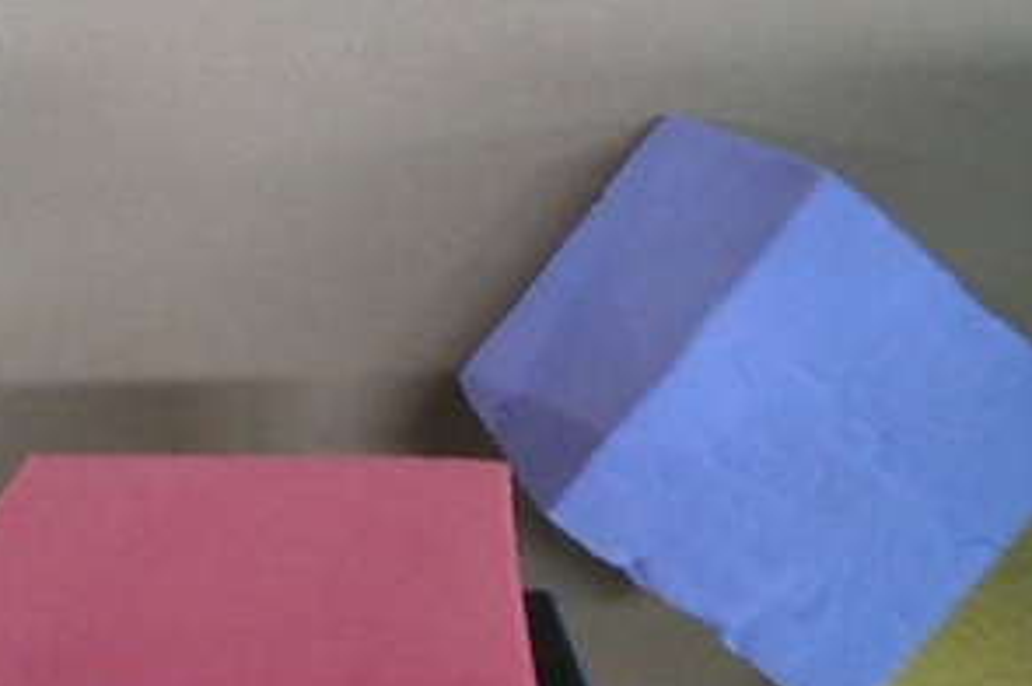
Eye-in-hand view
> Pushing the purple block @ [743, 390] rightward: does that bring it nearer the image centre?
no
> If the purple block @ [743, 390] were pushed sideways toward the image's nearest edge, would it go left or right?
right
